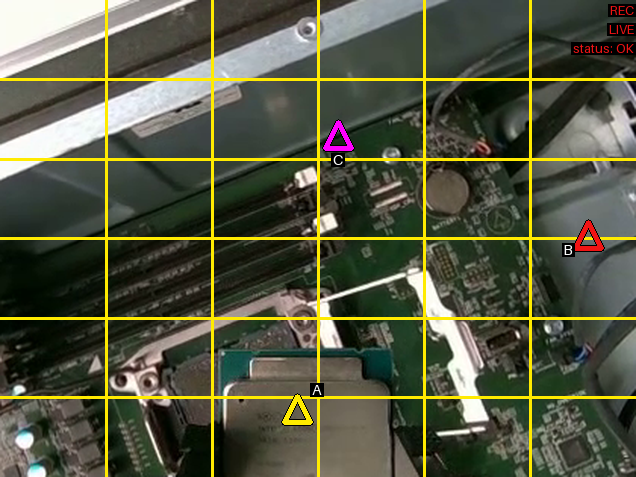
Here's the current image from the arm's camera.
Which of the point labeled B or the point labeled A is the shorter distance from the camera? point labeled A
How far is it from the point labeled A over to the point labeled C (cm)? 14.5
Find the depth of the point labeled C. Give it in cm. 26.6
